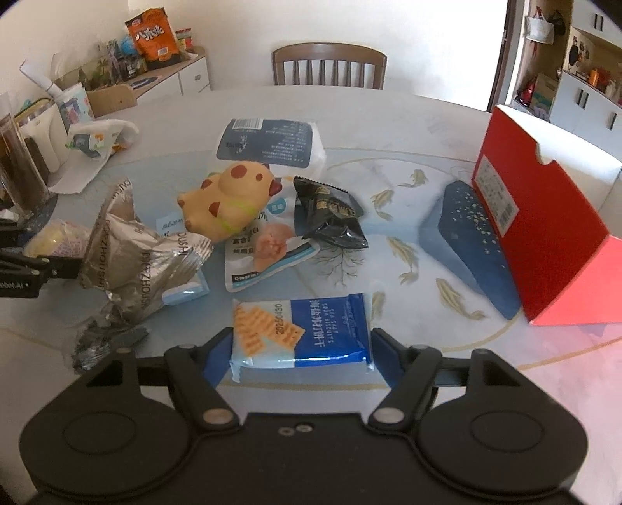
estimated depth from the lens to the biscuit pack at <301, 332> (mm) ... 134
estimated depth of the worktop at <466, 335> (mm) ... 183
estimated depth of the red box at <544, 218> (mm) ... 170
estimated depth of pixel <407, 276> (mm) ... 218
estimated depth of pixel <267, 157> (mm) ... 262
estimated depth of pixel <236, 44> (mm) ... 914
